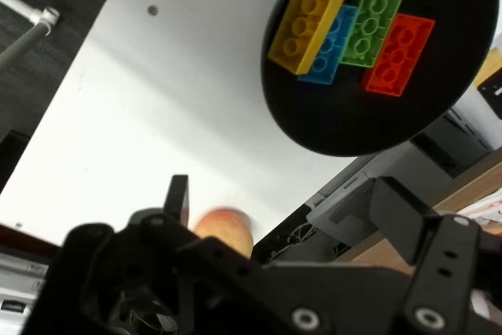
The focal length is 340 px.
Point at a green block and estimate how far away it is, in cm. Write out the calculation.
Position in the image: (368, 35)
Edges: (352, 25), (386, 37)
Size in the image = √((386 − 352)² + (37 − 25)²) = 36 px
Actual size ≈ 2.8 cm
Depth = focal length × actual size ÷ size in the image = 340 × 2.8 ÷ 36 = 26.4 cm
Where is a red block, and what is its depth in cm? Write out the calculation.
Position in the image: (401, 53)
Edges: (382, 47), (416, 63)
Size in the image = √((416 − 382)² + (63 − 47)²) = 38 px
Actual size ≈ 3.0 cm
Depth = focal length × actual size ÷ size in the image = 340 × 3.0 ÷ 38 = 26.8 cm
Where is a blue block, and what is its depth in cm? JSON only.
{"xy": [329, 50], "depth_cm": 27.1}
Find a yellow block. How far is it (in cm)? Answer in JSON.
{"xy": [300, 35], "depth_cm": 25.0}
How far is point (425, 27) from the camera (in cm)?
26.9
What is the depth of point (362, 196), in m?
1.052
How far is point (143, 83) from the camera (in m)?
0.317
